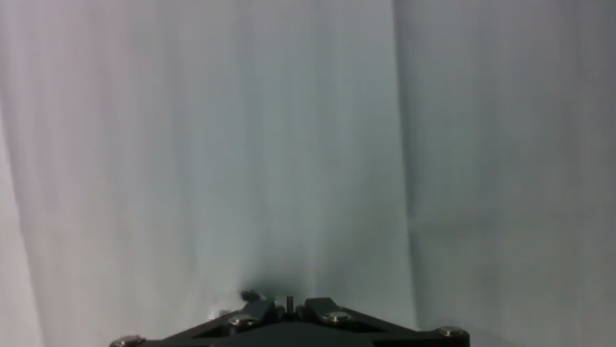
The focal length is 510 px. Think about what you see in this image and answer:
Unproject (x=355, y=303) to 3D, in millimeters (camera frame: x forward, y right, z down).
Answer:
(273, 26, 70)

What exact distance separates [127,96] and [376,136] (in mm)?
133

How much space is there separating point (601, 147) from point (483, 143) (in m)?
0.056

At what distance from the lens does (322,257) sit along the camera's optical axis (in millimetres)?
271

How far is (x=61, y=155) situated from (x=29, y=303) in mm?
89

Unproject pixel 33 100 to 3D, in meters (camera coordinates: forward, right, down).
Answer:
(0.274, -0.149, -0.040)

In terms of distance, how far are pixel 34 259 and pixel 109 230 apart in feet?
0.160

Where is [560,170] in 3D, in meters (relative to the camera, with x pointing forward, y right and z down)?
(0.254, 0.125, -0.002)

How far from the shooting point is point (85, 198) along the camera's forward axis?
27.9 centimetres

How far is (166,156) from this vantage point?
0.271 metres

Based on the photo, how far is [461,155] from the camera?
257mm

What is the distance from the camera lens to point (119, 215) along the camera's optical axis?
27.8 centimetres

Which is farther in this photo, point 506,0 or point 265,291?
point 265,291

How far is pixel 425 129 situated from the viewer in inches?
10.12

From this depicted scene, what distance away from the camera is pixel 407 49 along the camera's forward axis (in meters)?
0.252

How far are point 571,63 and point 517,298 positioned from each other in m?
0.120

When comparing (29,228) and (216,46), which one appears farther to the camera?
(29,228)

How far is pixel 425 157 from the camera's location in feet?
0.850

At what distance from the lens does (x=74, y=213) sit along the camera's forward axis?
0.281m

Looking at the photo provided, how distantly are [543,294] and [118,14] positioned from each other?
263 mm

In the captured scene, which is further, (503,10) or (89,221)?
(89,221)
